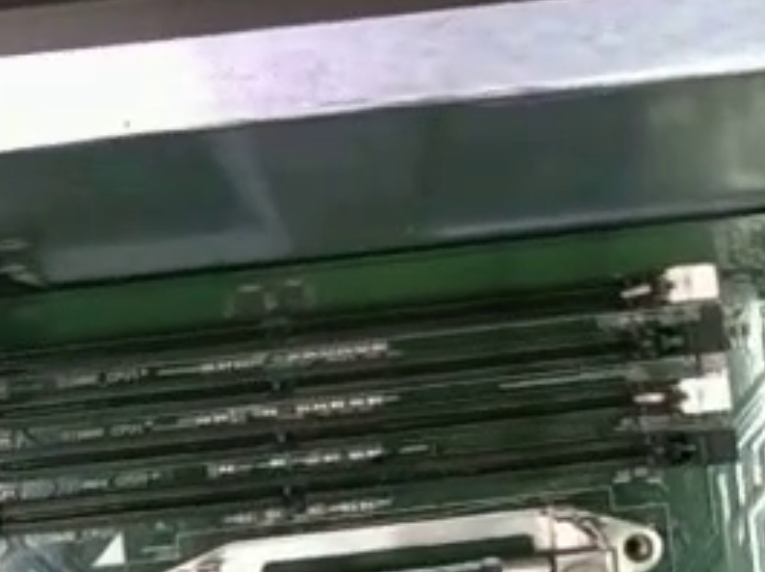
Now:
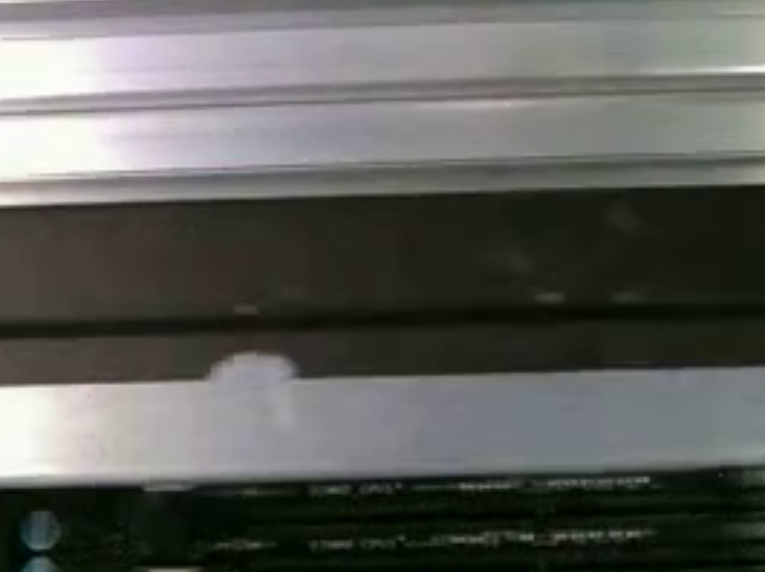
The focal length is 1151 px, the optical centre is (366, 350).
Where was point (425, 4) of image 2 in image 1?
out of view
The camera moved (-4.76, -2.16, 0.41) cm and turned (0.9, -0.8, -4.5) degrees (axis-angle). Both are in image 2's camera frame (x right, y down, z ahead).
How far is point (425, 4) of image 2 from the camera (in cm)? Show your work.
Match in image 1: out of view, so can't triangulate
Depth ≈ 25.7 cm
